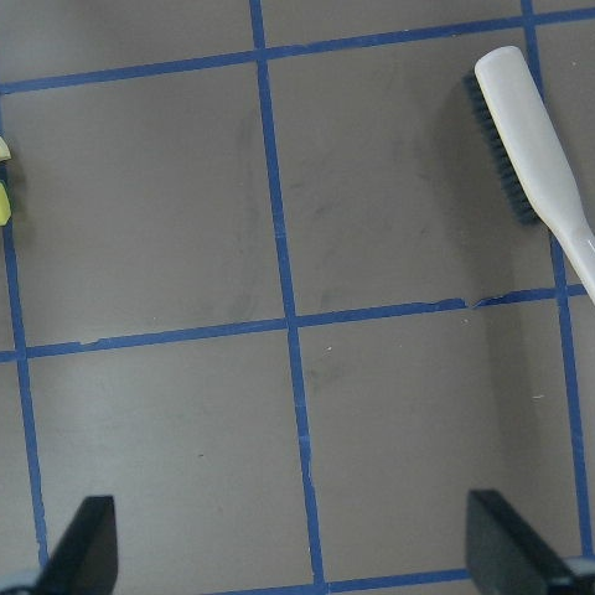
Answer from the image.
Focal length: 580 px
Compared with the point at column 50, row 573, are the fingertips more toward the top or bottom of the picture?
top
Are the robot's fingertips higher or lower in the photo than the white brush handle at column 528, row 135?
lower
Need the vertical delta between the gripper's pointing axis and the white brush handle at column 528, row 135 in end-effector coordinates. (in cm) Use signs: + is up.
15.5
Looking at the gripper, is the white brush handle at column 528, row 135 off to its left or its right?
right
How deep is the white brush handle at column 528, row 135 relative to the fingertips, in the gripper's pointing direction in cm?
31.2
